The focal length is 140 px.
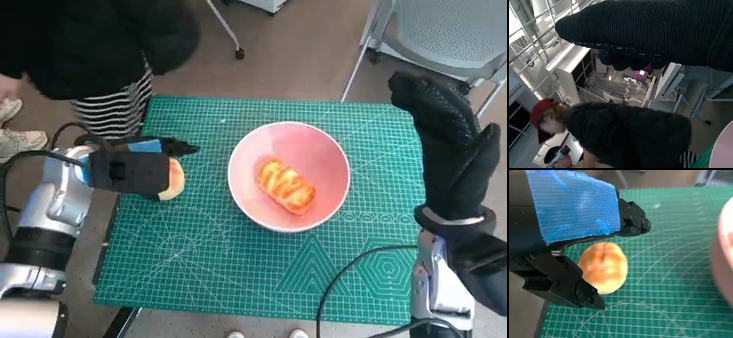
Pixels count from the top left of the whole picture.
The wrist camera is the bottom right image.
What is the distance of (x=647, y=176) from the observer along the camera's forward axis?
1238 millimetres

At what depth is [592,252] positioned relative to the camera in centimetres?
20.1

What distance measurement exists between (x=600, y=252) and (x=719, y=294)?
0.591 feet

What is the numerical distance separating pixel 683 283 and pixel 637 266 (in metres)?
0.074

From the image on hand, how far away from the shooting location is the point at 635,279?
0.215 meters

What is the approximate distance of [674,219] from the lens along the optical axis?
26.7 centimetres

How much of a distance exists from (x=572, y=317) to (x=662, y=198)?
0.928 ft

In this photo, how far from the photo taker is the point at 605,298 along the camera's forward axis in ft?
0.675

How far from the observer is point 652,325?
183 mm

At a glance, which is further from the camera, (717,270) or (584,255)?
(584,255)

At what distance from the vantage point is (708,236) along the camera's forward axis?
241mm

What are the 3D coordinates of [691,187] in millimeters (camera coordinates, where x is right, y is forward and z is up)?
(160, 304, 150)

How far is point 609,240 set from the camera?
0.256 meters

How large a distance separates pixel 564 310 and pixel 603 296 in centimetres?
6.2

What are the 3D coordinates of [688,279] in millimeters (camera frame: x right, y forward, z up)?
(104, 209, -37)

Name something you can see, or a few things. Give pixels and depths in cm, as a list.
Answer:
- bun (603, 267): 18.7 cm

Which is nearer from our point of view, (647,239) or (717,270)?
(717,270)
